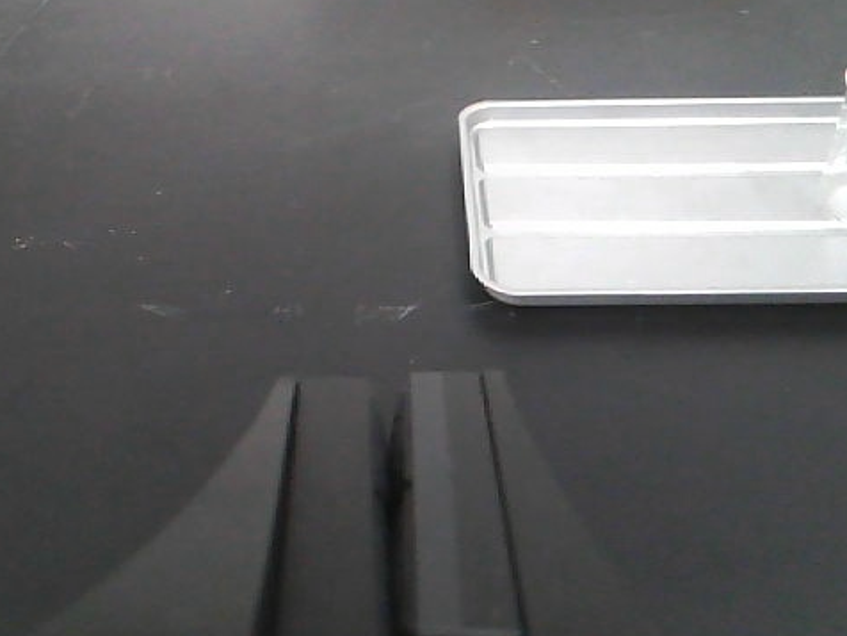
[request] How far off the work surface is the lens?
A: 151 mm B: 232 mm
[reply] B: 232 mm
